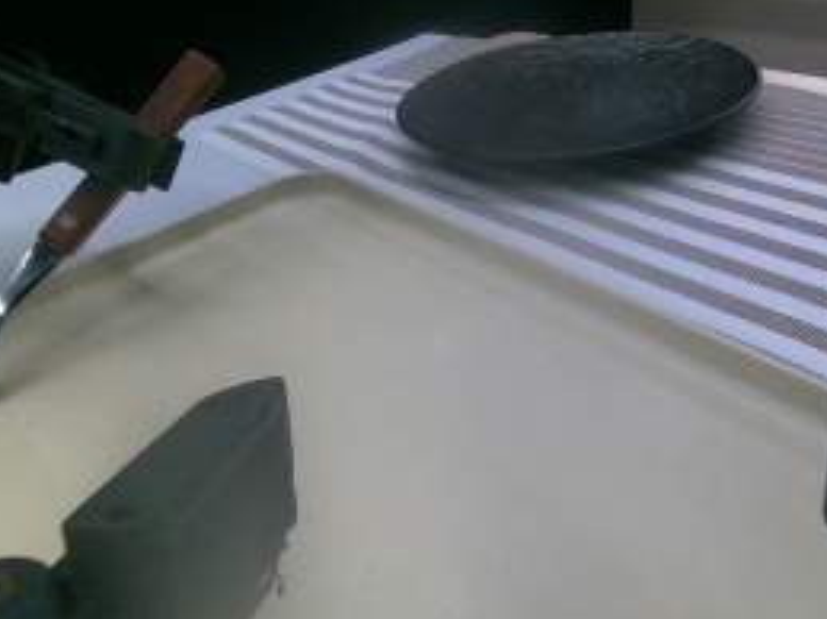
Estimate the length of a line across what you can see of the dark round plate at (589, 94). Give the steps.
True size: about 20.2 cm
Edge pixels: (396, 112), (759, 79)
Size in pixels = sqrt((759 - 396)^2 + (112 - 79)^2) = 364 px
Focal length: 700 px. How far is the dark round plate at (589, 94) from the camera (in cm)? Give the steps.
Distance from the camera = focal length * true size / size in pixels = 700 * 20.2 / 364 = 38.8 cm
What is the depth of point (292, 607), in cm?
17.7
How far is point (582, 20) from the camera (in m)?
1.206
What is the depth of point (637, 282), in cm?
27.4
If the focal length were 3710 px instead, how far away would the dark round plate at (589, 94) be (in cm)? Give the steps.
Distance from the camera = focal length * true size / size in pixels = 3710 * 20.2 / 364 = 205.9 cm
